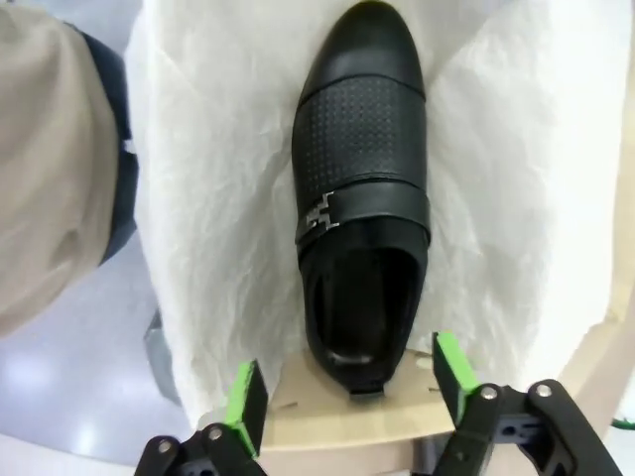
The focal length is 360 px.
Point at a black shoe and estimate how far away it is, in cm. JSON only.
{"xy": [362, 238], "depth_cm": 19.1}
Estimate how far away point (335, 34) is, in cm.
22.6
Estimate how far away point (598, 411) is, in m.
0.387
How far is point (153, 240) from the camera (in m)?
0.164
